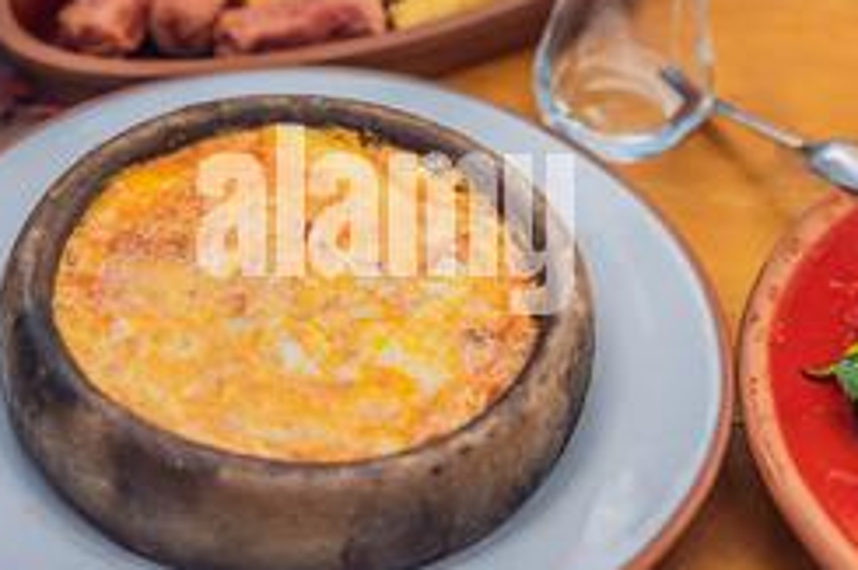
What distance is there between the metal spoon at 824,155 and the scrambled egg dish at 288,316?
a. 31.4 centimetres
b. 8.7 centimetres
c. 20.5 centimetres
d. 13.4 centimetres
c.
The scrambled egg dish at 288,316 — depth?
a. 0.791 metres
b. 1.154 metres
a.
